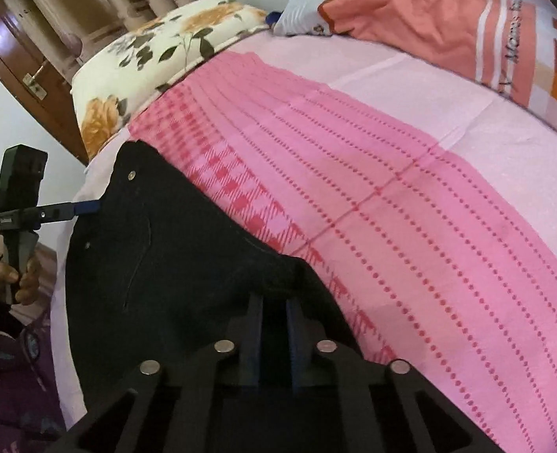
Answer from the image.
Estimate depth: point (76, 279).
208 mm

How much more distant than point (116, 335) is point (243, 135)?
94 mm

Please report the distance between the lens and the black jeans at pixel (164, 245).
175 mm

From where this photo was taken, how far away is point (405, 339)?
110 mm

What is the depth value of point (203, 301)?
144 mm

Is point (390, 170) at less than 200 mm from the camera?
yes

